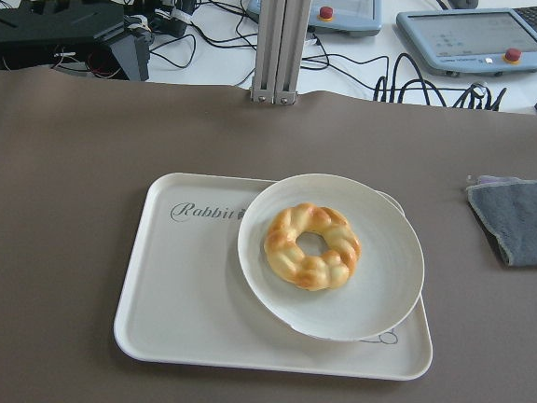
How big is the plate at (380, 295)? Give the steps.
True size ~ 19.8 cm
Opposite edges: (264, 190), (397, 323)
Size in the image = sqrt((397 - 264)**2 + (323 - 190)**2) = 188 px
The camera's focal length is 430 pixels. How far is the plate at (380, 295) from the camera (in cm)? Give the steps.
Distance = focal length * true size / size in the image = 430 * 19.8 / 188 = 45.3 cm
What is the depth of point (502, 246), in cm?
50.4
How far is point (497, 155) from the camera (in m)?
0.613
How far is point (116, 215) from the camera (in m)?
0.499
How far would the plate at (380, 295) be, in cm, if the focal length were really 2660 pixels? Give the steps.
Distance = focal length * true size / size in the image = 2660 * 19.8 / 188 = 280.1 cm
